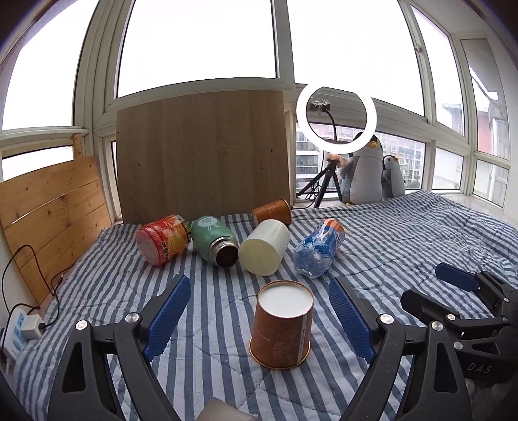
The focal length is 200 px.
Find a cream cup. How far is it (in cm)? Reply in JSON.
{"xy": [264, 245], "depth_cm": 31.6}
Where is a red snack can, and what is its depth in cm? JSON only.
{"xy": [162, 240], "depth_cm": 34.1}
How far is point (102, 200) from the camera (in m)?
0.55
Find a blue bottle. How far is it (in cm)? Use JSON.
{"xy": [319, 251], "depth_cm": 30.2}
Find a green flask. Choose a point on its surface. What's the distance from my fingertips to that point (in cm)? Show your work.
Where the fingertips would meet: at (259, 272), depth ≈ 13.1 cm
Green flask: at (213, 241), depth ≈ 34.1 cm
Forward = object depth − fingertip depth = 34.1 − 13.1 = 21.0 cm
Right of the fingertips ≈ -8.2 cm
Down from the fingertips ≈ 0.2 cm
Straight-line distance = √(forward² + right² + down²) = √(21.0² + (-8.2)² + 0.2²) = 22.5 cm
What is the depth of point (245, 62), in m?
0.53
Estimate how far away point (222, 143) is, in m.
0.55
